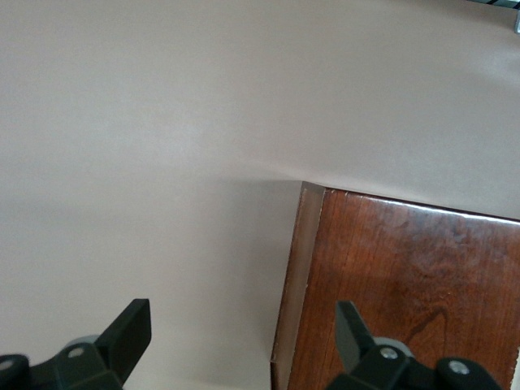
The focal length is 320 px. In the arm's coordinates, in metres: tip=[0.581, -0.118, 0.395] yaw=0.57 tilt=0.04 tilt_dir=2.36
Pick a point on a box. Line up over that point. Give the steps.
Box: at (407, 292)
Spot straight below the gripper: (259, 222)
Gap right in the image ≈ 0.172 m
Gap up in the image ≈ -0.057 m
Image right, in the arm's axes = (cos(yaw), sin(yaw)) = (cos(0.57), sin(0.57)) = (0.842, 0.540)
Image up, in the arm's axes = (-sin(yaw), cos(yaw)) = (-0.540, 0.842)
Move = gap right × image right + gap up × image up = 0.172 × (0.842, 0.540) + (-0.057) × (-0.540, 0.842) = (0.176, 0.045) m
Target = tip + move = (0.581, -0.118) + (0.176, 0.045) = (0.757, -0.073) m
Distance to move = √(0.176² + 0.045²) = 0.182 m
Lined up before moving (within 0.02 m)? 0.182 ≥ 0.02, so no
